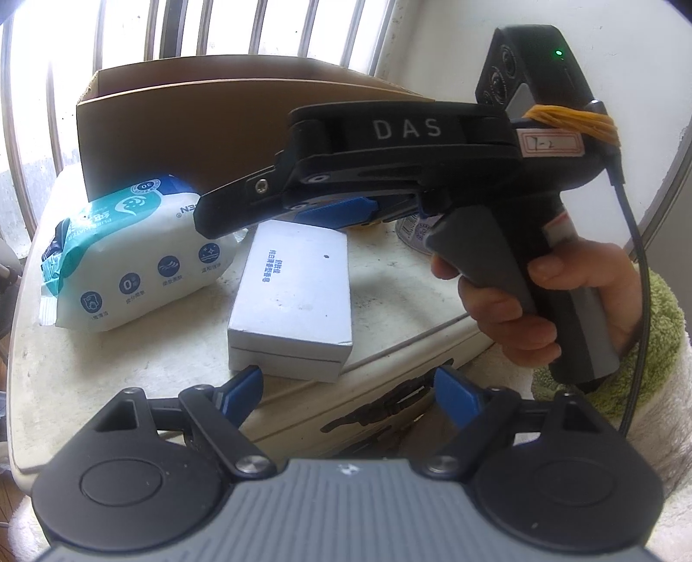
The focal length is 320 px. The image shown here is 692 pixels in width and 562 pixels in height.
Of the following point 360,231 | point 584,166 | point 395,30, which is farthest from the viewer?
point 395,30

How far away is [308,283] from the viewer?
0.183 m

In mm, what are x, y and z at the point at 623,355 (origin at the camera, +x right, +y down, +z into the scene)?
(163, 36, 140)

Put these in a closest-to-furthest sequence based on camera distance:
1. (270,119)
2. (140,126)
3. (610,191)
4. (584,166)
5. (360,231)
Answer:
1. (584,166)
2. (140,126)
3. (270,119)
4. (360,231)
5. (610,191)

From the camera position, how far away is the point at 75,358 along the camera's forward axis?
14.6 centimetres

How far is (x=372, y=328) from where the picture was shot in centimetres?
22.6

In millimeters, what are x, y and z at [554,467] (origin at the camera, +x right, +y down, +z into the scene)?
(44, 37, 52)

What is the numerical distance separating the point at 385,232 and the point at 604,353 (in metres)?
0.230

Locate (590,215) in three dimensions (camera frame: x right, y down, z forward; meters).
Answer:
(0.548, -0.179, 0.578)

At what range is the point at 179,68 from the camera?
0.360 m

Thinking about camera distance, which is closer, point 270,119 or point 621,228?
point 270,119

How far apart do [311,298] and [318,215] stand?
0.258 feet

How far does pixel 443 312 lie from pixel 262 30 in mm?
767

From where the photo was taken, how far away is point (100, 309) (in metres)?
0.150

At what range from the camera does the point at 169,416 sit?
3.35 inches

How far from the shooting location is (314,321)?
16.4cm

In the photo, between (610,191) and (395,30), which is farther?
(395,30)

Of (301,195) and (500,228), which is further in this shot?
(500,228)

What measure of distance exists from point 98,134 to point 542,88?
0.275 meters

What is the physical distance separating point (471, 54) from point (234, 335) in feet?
2.975

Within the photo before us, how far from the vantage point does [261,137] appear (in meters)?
0.262

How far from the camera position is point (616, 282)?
4.84 inches

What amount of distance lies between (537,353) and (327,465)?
0.140m
